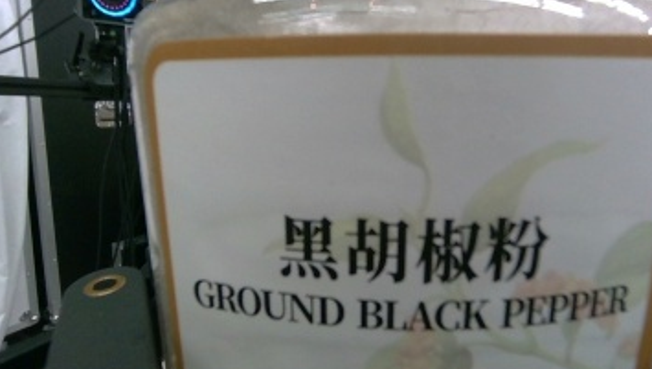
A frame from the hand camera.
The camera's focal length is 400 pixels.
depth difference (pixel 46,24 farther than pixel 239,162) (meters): 1.39
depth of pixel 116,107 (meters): 1.03
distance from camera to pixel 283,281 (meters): 0.06
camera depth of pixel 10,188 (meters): 1.40
